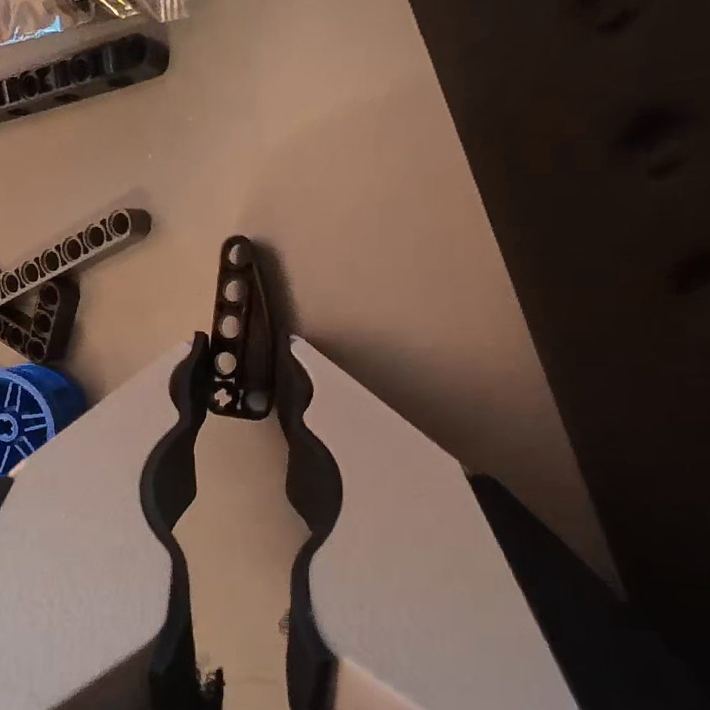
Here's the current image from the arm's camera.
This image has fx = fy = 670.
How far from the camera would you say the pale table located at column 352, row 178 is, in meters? 0.145 m
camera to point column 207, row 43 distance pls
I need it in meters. 0.150 m
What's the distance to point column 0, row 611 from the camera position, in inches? 2.6 in
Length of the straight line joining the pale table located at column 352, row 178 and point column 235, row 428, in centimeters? 6.4 cm
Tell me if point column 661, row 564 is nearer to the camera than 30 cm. yes
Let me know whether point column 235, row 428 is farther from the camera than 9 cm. yes
